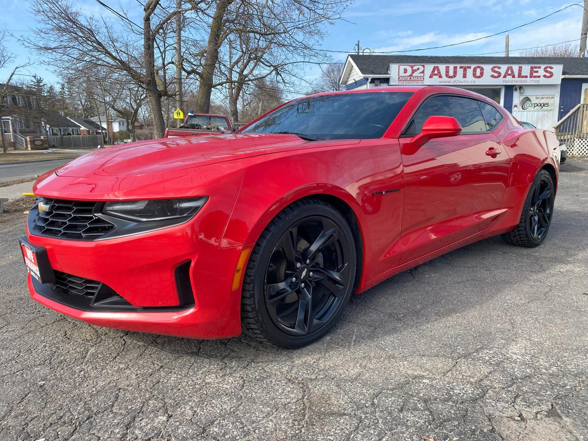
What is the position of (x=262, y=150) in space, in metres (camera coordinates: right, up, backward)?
(-0.17, 0.37, -2.19)

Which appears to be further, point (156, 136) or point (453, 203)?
point (156, 136)

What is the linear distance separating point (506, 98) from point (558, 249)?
1706 centimetres

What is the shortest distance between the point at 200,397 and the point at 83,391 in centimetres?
53

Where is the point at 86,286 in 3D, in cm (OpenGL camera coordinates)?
(-101, -32, -202)

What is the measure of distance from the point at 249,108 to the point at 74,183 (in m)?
51.2

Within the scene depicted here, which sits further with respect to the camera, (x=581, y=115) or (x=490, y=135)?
(x=581, y=115)

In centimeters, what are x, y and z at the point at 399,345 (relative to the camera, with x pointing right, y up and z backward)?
(57, -68, -227)

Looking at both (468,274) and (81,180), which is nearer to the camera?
(81,180)

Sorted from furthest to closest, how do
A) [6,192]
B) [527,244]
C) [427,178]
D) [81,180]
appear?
[6,192] > [527,244] > [427,178] > [81,180]

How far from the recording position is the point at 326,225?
224cm

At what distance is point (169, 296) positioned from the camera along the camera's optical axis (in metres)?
1.85

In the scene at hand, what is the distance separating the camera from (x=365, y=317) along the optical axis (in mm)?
2623

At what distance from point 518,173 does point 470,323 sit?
1.76 m

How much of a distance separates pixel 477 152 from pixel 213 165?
7.17 feet

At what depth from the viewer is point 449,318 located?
8.54ft

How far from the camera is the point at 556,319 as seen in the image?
2592 millimetres

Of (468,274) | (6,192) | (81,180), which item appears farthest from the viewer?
(6,192)

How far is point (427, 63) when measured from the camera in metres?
17.8

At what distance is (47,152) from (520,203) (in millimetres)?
41654

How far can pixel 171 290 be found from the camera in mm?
1840

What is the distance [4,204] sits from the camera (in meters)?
7.26

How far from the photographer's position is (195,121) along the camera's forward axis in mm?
13539
